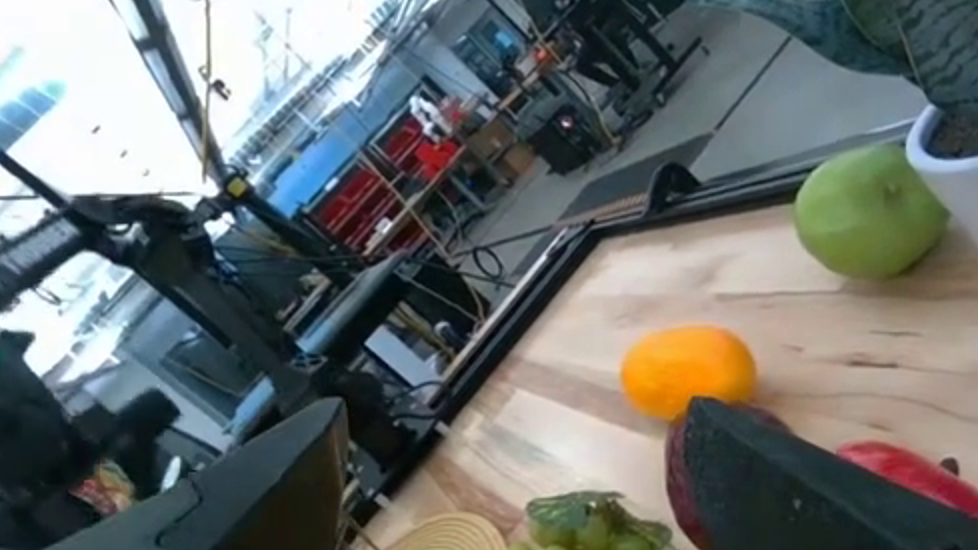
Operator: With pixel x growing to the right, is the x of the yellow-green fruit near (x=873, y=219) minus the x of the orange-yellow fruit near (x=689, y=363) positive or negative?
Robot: Positive.
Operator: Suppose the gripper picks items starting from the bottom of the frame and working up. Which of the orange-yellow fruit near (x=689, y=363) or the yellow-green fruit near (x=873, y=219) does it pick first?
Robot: The orange-yellow fruit.
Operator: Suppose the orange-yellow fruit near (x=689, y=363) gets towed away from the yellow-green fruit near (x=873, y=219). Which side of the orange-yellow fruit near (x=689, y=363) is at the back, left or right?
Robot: Right.
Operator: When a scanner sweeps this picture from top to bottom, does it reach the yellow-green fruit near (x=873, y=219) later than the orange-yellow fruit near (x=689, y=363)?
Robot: No.
